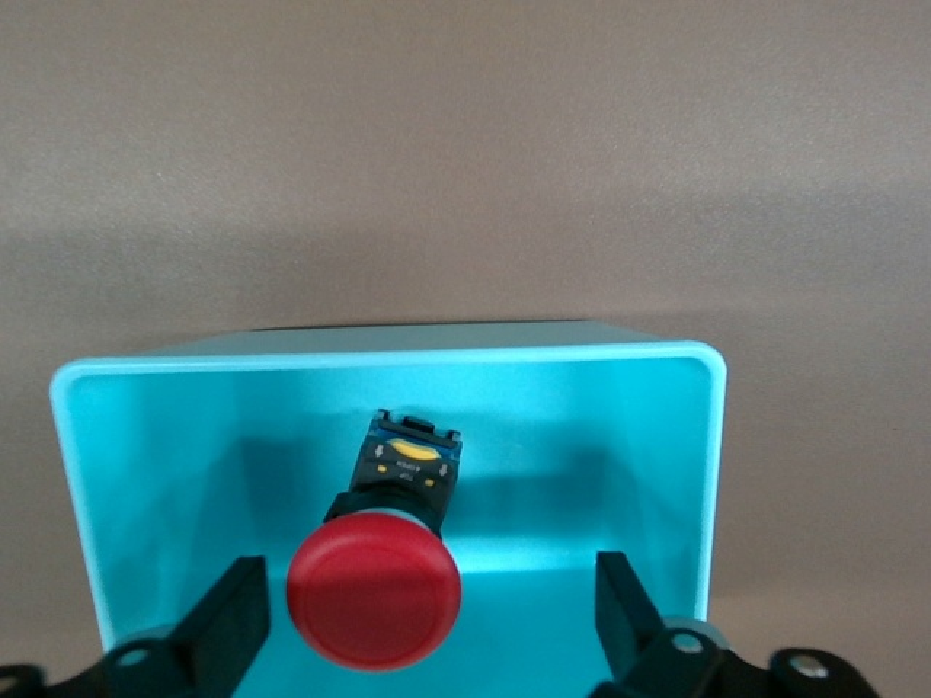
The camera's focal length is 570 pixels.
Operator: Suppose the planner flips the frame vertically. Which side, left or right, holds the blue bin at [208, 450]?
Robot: left
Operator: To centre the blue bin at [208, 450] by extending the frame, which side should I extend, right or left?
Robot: left
